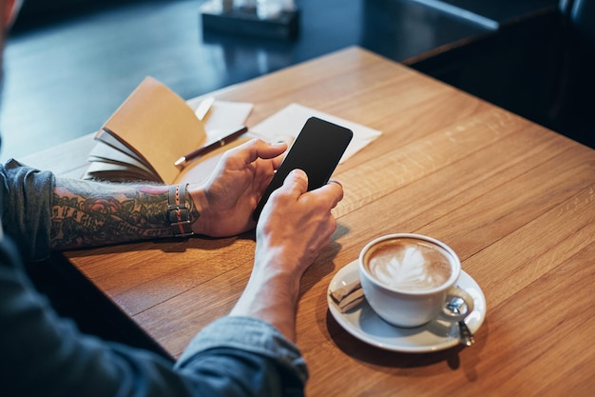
Input: What's your best estimate of how long the white saucer at (397, 335) is, in metres? Number only.
Output: 0.145
Input: What's the minimum gripper opening that fits around the tan notebook cover at (146, 136), in metres? Number only.
Output: 0.156
Input: how wide is the white coffee cup at (412, 280), more than 0.07 m?
Output: Yes.
Input: Determine the length of the smartphone at (311, 156). (in metres) Number only.
Output: 0.144
Input: teleop here, will the smartphone at (311, 156) fit between the pads at 0.03 m open?
Output: No.
